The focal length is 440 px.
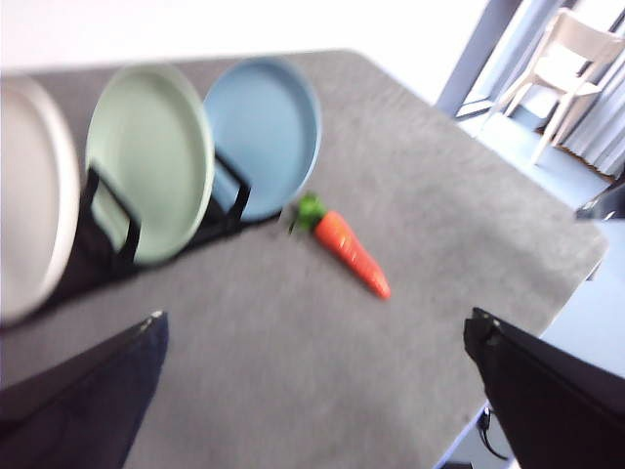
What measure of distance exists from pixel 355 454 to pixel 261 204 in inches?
11.87

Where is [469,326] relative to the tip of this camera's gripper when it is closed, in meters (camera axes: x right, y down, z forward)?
(0.046, 0.001, 0.003)

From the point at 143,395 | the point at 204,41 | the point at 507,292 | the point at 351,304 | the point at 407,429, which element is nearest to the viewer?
the point at 143,395

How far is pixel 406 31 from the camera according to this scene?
1259mm

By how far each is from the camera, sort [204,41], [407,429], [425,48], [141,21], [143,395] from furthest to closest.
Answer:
[425,48], [204,41], [141,21], [407,429], [143,395]

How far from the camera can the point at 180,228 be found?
0.462 meters

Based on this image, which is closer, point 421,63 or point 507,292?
point 507,292

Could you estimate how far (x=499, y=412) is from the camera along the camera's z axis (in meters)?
0.116

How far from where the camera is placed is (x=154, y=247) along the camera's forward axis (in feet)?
1.554

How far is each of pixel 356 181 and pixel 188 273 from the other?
337mm

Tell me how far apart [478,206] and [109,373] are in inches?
30.44

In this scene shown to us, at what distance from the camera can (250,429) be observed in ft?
1.336

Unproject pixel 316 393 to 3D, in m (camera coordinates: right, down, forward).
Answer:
(-0.003, 0.161, 0.451)

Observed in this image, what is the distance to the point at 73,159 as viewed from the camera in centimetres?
36.3

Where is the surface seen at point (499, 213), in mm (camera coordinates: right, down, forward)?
(323, -39, 801)

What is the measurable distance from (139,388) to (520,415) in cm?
9.3

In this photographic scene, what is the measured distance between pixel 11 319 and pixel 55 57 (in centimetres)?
47.1

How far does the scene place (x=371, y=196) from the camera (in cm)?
71.8

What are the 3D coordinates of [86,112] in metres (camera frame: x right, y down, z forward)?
(-0.331, -0.174, 0.633)

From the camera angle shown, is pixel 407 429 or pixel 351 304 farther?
pixel 351 304

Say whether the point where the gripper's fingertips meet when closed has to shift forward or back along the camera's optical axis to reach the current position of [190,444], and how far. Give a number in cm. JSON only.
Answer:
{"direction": "forward", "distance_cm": 25.2}

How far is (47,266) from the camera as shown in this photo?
0.349 metres

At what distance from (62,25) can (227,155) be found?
34.8 cm

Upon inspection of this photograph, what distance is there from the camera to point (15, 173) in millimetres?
405

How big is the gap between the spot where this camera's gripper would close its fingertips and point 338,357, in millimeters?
374

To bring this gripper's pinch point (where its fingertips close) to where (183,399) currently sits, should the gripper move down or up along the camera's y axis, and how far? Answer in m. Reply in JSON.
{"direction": "down", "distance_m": 0.124}
